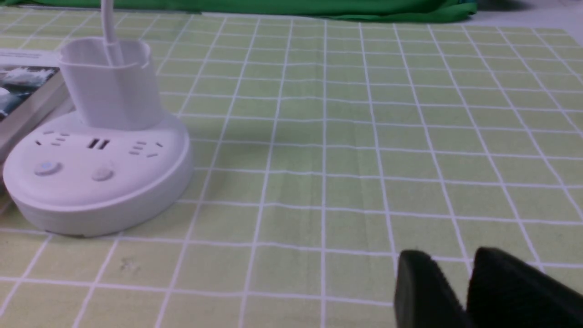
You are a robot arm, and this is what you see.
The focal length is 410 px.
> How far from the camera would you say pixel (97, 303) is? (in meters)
0.251 m from the camera.
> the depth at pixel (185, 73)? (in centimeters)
47.4 cm, roughly.
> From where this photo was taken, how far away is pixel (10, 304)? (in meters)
I'd estimate 0.249 m.
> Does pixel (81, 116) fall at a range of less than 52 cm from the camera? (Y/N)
Y.
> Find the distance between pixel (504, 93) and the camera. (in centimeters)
About 45.4 cm from the camera.
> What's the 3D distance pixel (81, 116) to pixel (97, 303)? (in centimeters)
Close to 15.8 cm.
